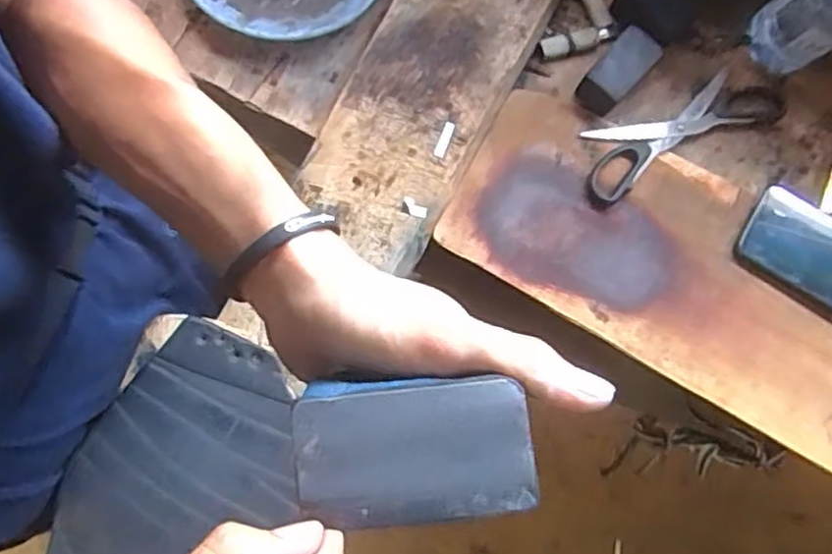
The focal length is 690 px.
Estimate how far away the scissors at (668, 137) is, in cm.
63.8
